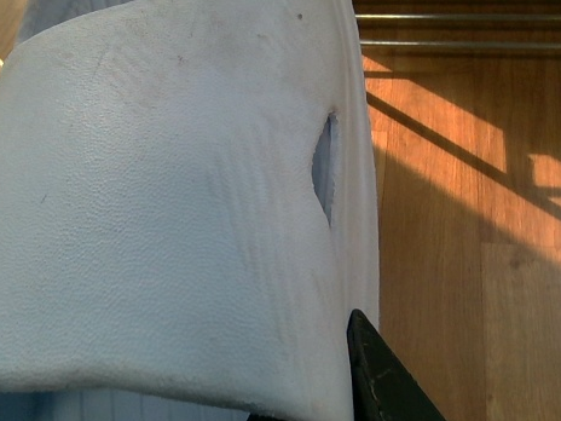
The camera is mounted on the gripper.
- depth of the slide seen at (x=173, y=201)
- 73 millimetres
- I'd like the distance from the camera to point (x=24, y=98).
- 90 millimetres
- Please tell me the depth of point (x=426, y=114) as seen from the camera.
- 630 millimetres
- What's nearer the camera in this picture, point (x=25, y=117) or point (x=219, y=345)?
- Point (x=219, y=345)
